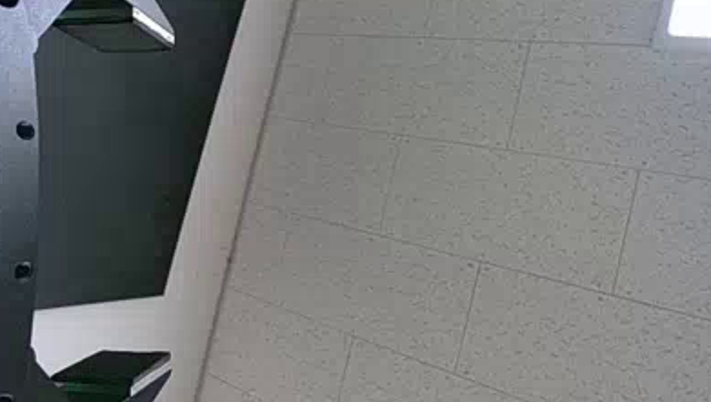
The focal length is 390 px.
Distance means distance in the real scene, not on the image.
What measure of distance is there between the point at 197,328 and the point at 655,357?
1241 mm

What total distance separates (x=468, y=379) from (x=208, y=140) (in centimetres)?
95.7

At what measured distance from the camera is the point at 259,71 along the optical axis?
50.04 inches

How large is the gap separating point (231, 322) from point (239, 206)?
0.386 m

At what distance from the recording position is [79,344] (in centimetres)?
93.4

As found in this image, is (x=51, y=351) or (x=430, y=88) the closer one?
(x=51, y=351)

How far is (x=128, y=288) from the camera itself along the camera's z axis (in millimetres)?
1000

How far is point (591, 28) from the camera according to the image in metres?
0.957

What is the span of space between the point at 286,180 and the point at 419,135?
1.490ft

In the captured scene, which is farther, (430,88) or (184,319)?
(184,319)

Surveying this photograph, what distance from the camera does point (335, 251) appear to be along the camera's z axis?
117.8 cm

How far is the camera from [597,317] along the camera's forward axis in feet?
2.888

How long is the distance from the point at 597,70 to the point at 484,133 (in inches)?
11.97

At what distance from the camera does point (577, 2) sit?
0.978 metres

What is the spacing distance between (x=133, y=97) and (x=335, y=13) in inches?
27.24

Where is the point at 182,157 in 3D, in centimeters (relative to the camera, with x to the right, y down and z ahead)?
(-45.7, -11.6, 105.2)

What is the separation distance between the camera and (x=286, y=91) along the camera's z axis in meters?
1.327

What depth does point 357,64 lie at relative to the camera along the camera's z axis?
48.28 inches

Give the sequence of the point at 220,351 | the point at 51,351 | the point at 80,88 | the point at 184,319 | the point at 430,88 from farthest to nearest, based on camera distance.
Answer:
the point at 220,351 → the point at 184,319 → the point at 430,88 → the point at 51,351 → the point at 80,88

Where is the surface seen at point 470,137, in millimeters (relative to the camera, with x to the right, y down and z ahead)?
(310, -172, 1053)

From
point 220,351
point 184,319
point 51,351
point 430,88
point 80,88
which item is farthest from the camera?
point 220,351

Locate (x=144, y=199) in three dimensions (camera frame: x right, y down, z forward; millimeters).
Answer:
(-522, -4, 984)
